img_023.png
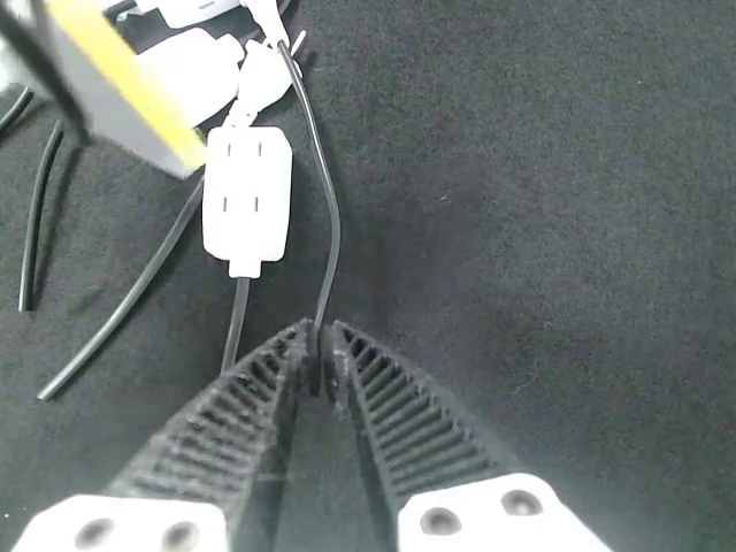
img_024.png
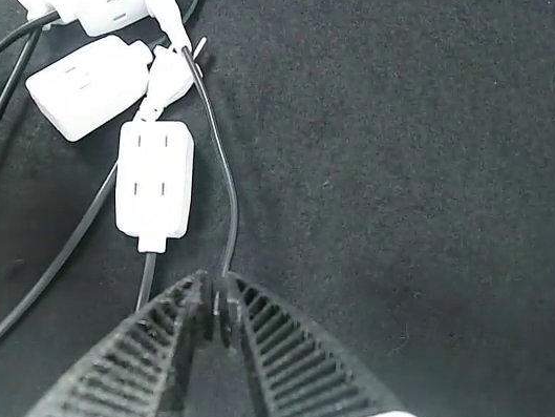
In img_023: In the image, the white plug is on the left.
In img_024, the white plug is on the left.
